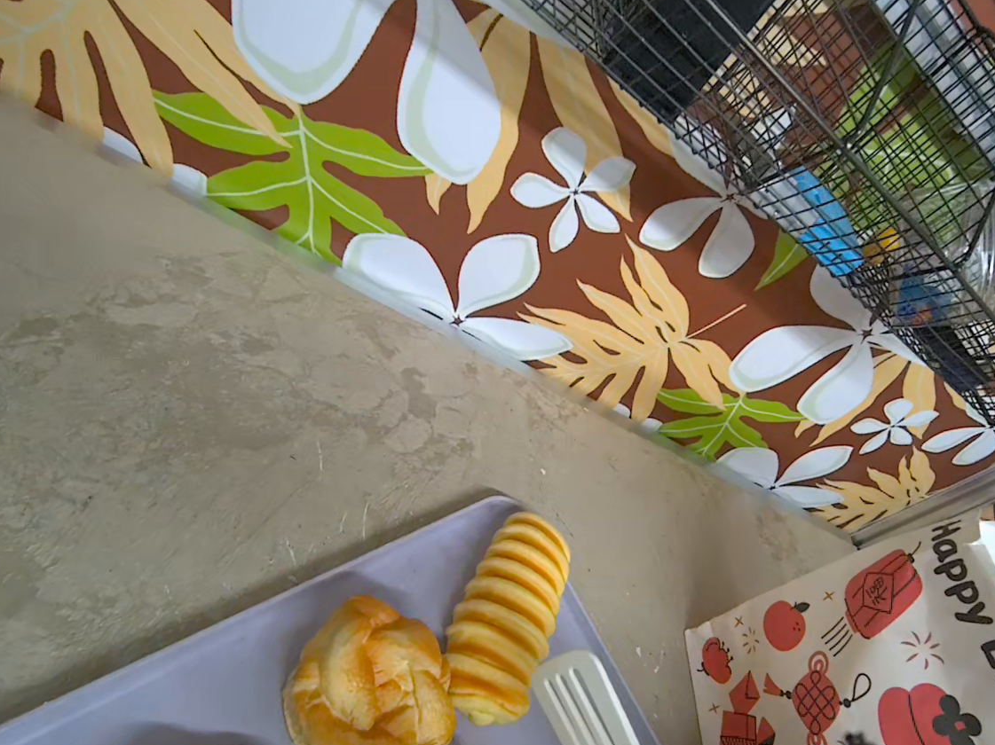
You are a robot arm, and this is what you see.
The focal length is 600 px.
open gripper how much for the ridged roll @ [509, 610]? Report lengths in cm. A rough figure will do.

6 centimetres

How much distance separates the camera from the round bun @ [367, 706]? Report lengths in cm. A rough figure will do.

30 centimetres

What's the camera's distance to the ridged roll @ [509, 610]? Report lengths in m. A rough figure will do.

0.39 metres

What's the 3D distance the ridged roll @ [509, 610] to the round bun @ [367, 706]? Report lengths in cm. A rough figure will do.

11 centimetres

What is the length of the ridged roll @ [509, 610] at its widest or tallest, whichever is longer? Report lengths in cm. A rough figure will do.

14 centimetres

